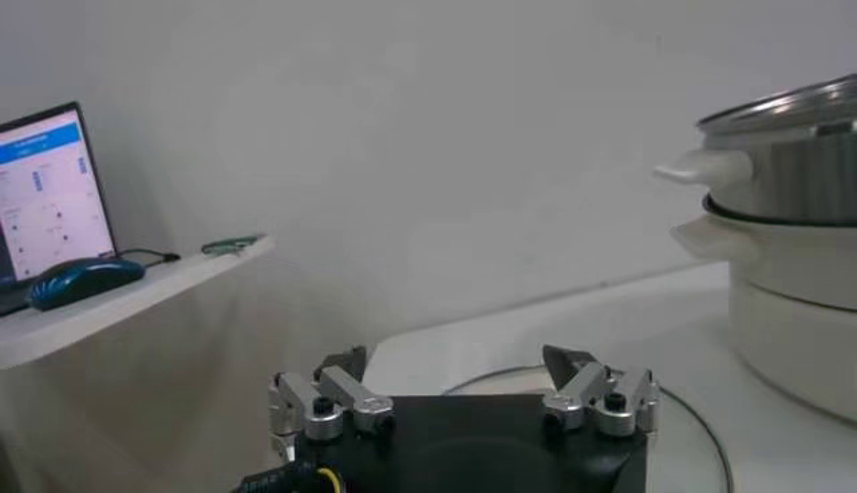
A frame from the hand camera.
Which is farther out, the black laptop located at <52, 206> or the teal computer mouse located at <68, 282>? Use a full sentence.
Of the black laptop located at <52, 206> and the teal computer mouse located at <68, 282>, the more remote from the camera is the black laptop.
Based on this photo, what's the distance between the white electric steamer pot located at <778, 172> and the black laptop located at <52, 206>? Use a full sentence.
The real-world distance between the white electric steamer pot located at <778, 172> and the black laptop located at <52, 206> is approximately 873 mm.
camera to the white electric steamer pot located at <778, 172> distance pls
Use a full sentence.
The estimated depth of the white electric steamer pot located at <778, 172> from the camera is 290 mm.
